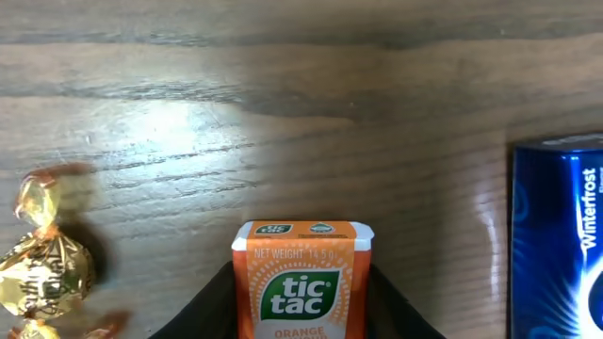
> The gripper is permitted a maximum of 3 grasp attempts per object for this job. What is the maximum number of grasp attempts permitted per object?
The maximum is 3 grasp attempts per object.
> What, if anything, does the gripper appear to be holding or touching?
The gripper appears to be holding an orange Tic Tac box between its dark fingers.
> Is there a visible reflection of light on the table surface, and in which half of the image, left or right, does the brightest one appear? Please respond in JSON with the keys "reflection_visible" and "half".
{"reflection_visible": true, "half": "left"}
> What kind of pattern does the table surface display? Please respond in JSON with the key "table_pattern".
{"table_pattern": "wood grain"}
> How far is the gold-wrapped candy near x=42, y=268 from me, looking through this camera? Use centimetres. Round it.
8 centimetres
